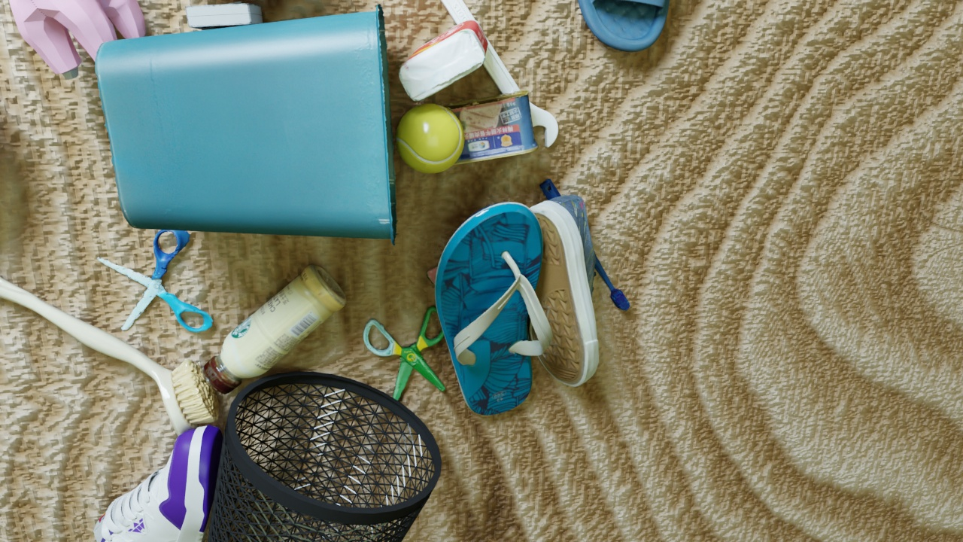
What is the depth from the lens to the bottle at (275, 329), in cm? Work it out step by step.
Edge pixels: (211, 384), (334, 279)
Actual size across the view ≈ 17.0 cm
Size in pixels = √((334 − 211)² + (384 − 279)²) = 162 px
Focal length ≈ 690 px
Depth = focal length × actual size ÷ size in pixels = 690 × 17.0 ÷ 162 = 72.4 cm
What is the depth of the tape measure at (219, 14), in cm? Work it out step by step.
Edge pixels: (186, 18), (261, 13)
Actual size across the view ≈ 6.8 cm
Size in pixels = √((261 − 186)² + (18 − 13)²) = 75 px
Depth = focal length × actual size ÷ size in pixels = 690 × 6.8 ÷ 75 = 62.6 cm
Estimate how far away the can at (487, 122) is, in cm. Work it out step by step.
Edge pixels: (457, 160), (537, 147)
Actual size across the view ≈ 8.2 cm
Size in pixels = √((537 − 457)² + (160 − 147)²) = 81 px
Depth = focal length × actual size ÷ size in pixels = 690 × 8.2 ÷ 81 = 69.9 cm
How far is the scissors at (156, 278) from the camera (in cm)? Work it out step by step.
Edge pixels: (163, 230), (191, 332)
Actual size across the view ≈ 10.9 cm
Size in pixels = √((191 − 163)² + (332 − 230)²) = 106 px
Depth = focal length × actual size ÷ size in pixels = 690 × 10.9 ÷ 106 = 71.0 cm
